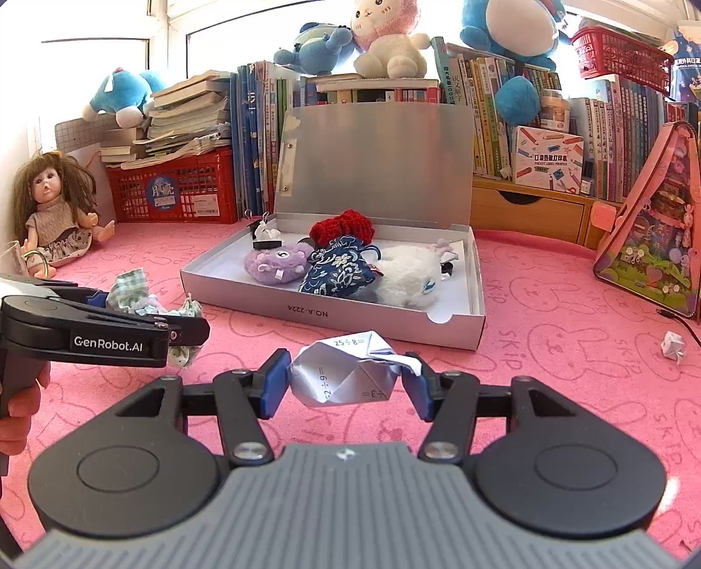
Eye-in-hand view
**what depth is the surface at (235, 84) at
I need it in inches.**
approximately 19.0 inches

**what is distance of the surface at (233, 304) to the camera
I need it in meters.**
approximately 0.305 meters

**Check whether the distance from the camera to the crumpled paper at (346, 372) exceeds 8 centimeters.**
yes

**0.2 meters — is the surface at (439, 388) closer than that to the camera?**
yes

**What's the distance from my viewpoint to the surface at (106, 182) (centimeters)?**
approximately 61.4 centimeters

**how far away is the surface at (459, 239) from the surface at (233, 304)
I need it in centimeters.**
approximately 30.7 centimeters

